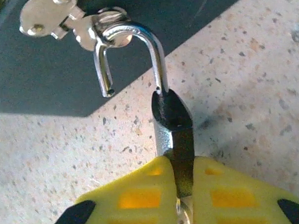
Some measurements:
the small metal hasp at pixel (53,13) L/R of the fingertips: left
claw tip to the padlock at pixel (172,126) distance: 0.018 m
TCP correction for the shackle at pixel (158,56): left by 0.010 m / up by 0.036 m
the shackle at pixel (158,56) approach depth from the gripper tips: 0.021 m
